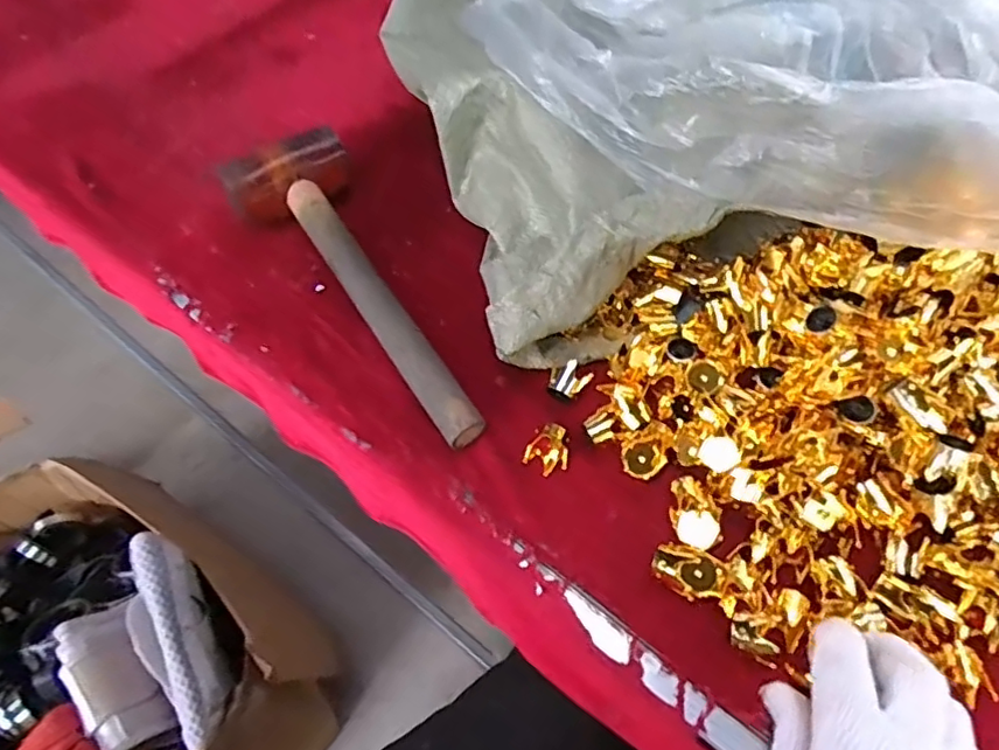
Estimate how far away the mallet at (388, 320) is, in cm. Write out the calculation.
Endpoints: (294, 134), (455, 449)
True size ≈ 26.3 cm
Apparent size = sqrt((455 - 294)^2 + (449 - 134)^2) = 354 px
Focal length ≈ 660 px
Depth = focal length * true size / apparent size = 660 * 26.3 / 354 = 49.0 cm
